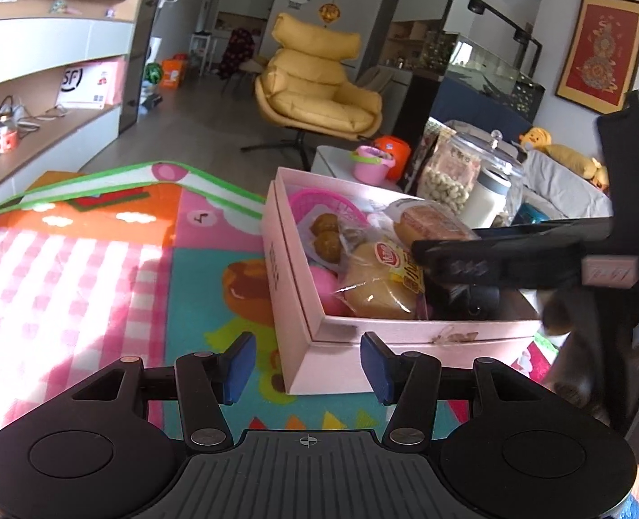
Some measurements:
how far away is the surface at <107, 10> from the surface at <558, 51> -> 3.18 m
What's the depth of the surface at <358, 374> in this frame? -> 0.19 m
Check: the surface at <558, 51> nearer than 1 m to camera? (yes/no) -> No
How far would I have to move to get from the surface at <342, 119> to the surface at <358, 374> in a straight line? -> 1.76 m
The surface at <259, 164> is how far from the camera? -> 1.97 m
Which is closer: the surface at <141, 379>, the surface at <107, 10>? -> The surface at <141, 379>
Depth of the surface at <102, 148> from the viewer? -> 1.53 m
